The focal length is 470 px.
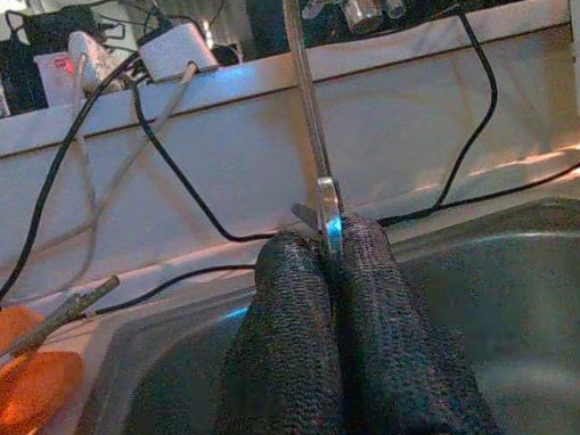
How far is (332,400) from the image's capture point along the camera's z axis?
0.06 m

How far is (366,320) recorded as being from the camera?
68 millimetres

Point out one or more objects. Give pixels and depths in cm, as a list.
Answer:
- thin metal utensil [311, 113]: 49.0 cm

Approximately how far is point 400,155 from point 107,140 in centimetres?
34.6

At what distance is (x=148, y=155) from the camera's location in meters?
0.50

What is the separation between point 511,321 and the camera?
0.52 meters

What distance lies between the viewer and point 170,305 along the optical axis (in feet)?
1.66

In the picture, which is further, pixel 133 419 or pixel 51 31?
pixel 51 31

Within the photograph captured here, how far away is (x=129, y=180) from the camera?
50.1cm

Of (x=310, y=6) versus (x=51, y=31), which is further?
(x=51, y=31)

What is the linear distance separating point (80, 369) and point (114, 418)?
0.243ft

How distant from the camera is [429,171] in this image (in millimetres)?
592

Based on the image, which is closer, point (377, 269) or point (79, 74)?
point (377, 269)

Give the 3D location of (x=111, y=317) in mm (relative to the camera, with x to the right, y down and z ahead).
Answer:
(-199, 111, 506)

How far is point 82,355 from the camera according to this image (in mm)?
438

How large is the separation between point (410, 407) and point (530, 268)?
510 millimetres

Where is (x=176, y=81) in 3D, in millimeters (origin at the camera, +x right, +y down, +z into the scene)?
(-120, -143, 478)

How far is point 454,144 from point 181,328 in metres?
0.40
